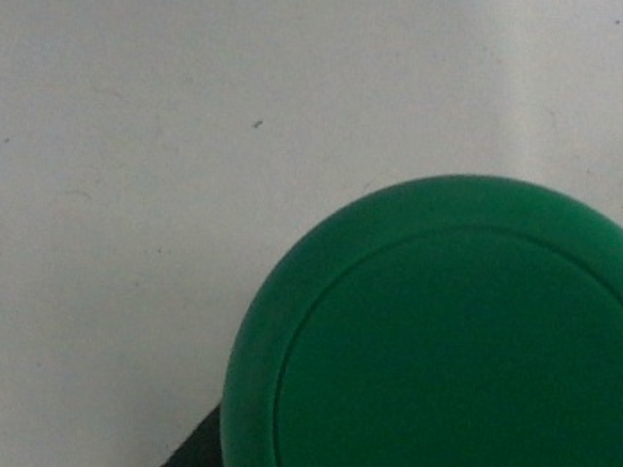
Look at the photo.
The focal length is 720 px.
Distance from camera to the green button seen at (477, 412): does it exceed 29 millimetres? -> yes
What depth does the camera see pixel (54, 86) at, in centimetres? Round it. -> Close to 14 centimetres.
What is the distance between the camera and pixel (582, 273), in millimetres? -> I'd say 64 millimetres.
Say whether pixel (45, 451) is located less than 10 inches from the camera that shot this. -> yes
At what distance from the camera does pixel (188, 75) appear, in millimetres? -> That's 141 millimetres.
